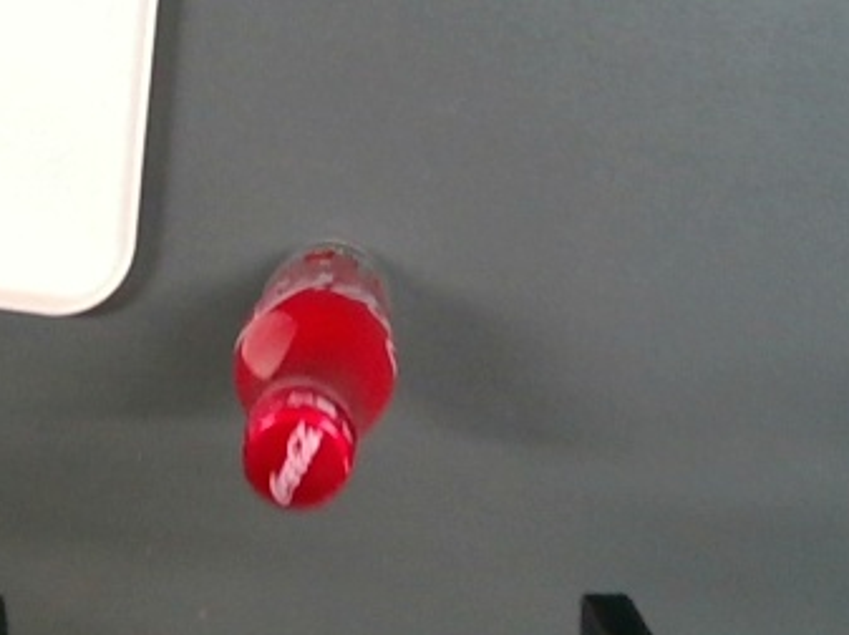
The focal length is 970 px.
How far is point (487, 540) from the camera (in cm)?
43.6
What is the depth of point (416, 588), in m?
0.440
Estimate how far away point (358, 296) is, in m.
0.319
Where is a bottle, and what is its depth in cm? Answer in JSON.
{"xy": [313, 361], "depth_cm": 27.0}
